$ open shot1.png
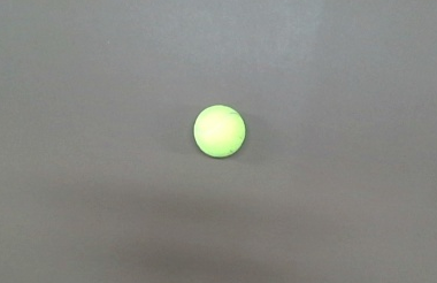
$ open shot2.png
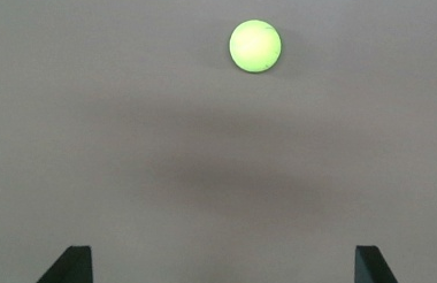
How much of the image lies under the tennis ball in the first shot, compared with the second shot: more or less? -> less
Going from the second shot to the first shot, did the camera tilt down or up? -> up
